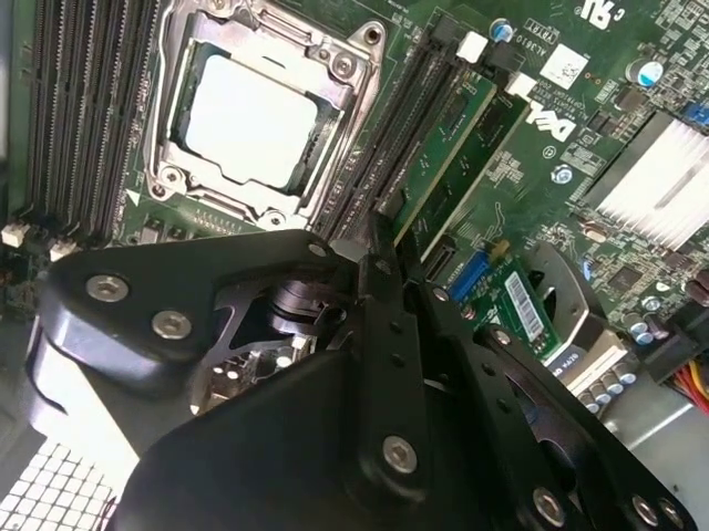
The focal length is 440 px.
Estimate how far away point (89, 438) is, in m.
0.073
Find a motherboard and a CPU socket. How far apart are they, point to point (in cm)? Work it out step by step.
Motherboard: pixel (525, 137), depth ≈ 17.1 cm
CPU socket: pixel (261, 107), depth ≈ 16.2 cm
Difference in the image plane ≈ 10.2 cm
Depth difference = 17.1 - 16.2 = 0.9 cm
Distance = sqrt(difference in the image plane^2 + depth difference^2) = sqrt(10.2^2 + 0.9^2) = 10.2 cm
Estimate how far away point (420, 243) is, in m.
0.171
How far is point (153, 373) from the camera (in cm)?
6.9
